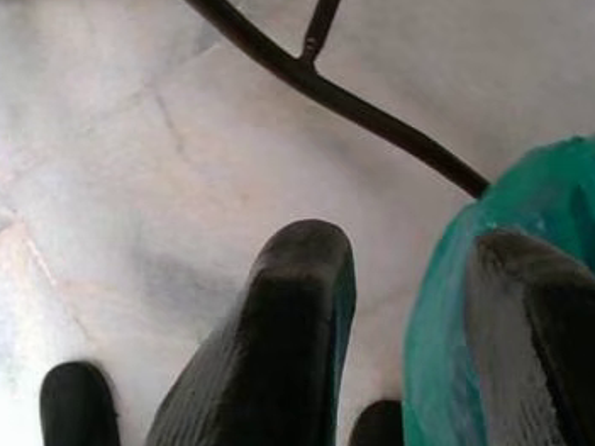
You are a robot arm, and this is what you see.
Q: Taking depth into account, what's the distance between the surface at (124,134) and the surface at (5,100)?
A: 14 cm
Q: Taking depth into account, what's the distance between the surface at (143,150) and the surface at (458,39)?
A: 34 cm
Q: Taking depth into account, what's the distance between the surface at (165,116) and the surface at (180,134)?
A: 3 cm
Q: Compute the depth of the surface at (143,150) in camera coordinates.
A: 72 cm
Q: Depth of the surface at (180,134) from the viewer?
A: 71 cm
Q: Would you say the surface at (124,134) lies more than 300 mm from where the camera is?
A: yes
